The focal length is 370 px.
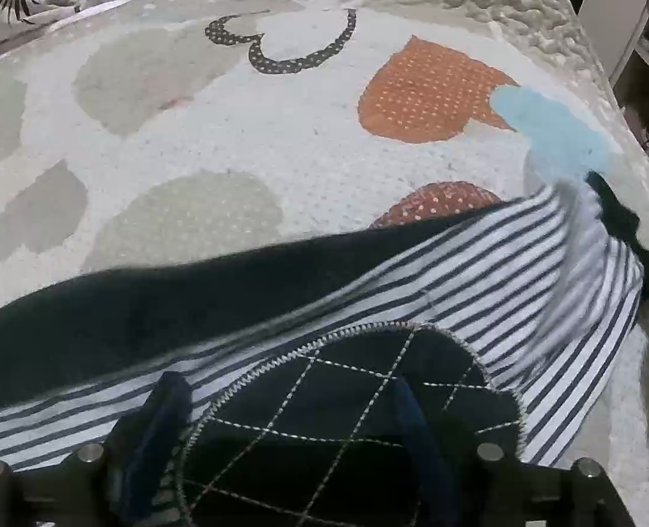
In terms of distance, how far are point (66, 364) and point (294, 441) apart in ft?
0.268

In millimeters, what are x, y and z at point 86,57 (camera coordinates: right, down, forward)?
(-176, -162, 204)

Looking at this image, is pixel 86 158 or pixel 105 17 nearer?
pixel 86 158

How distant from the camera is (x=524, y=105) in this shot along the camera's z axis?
182 millimetres

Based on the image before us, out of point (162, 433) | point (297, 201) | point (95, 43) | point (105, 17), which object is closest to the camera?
point (162, 433)

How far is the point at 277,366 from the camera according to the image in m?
0.111

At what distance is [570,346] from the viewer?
12.0cm

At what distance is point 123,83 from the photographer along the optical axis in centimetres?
18.9

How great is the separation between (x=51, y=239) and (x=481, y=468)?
0.182m

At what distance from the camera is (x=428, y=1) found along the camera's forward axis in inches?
10.11

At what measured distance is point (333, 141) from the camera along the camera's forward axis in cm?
16.8

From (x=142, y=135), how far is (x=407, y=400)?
6.90 inches

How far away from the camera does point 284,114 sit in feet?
0.580

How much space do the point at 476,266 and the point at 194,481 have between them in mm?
120

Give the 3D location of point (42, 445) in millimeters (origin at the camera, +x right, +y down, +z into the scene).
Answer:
(-99, 64, 89)

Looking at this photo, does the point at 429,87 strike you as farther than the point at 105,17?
No

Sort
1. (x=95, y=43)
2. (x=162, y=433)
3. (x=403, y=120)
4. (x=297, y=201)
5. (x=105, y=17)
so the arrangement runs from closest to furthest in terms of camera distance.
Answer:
(x=162, y=433)
(x=297, y=201)
(x=403, y=120)
(x=95, y=43)
(x=105, y=17)

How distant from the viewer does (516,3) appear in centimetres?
23.5

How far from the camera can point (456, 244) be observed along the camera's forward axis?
131mm

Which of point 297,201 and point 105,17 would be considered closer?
point 297,201

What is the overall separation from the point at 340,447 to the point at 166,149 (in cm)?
15.1

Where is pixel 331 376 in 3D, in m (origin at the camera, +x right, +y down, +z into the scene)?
(0.002, 0.035, 0.110)

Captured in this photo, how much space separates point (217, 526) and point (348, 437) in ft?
0.153
